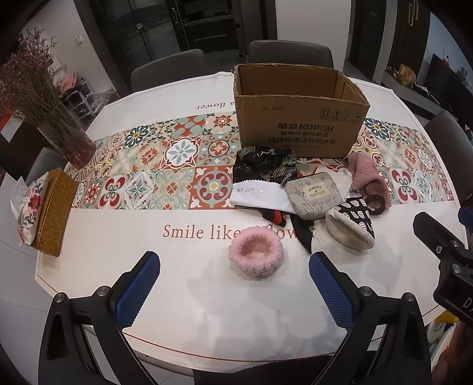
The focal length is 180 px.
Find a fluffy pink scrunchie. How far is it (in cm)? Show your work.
Location: (257, 251)
Edges: (239, 233), (277, 267)
Size in the image = √((277 - 239)² + (267 - 233)²) = 51 px
Actual size ≈ 7.4 cm
Depth = focal length × actual size / size in the image = 180 × 7.4 / 51 = 26.1 cm
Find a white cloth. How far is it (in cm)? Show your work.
Location: (262, 194)
Edges: (232, 190), (288, 198)
Size in the image = √((288 - 232)² + (198 - 190)²) = 57 px
Actual size ≈ 9.8 cm
Depth = focal length × actual size / size in the image = 180 × 9.8 / 57 = 30.9 cm
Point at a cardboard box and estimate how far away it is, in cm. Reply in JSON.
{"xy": [309, 110], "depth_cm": 24.7}
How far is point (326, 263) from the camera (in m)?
0.092
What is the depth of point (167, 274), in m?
0.291
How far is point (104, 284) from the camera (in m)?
0.290
